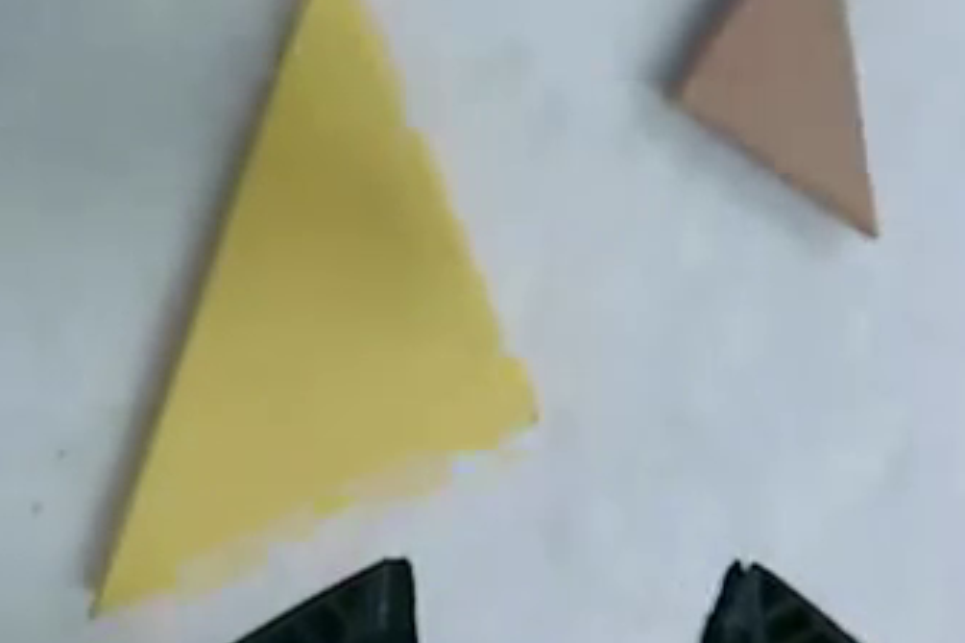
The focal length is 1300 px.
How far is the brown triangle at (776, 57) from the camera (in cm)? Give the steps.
Real span ≈ 2.3 cm
Edges: (664, 74), (850, 46)
Span in pixels = √((850 − 664)² + (74 − 46)²) = 188 px
Distance from the camera = focal length × real span ÷ span in pixels = 1300 × 2.3 ÷ 188 = 15.9 cm
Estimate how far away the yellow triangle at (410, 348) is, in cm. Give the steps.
Real span ≈ 4.5 cm
Edges: (204, 273), (534, 394)
Span in pixels = √((534 − 204)² + (394 − 273)²) = 351 px
Distance from the camera = focal length × real span ÷ span in pixels = 1300 × 4.5 ÷ 351 = 16.7 cm
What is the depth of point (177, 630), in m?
0.18
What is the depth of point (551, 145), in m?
0.17
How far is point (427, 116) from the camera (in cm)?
16.6
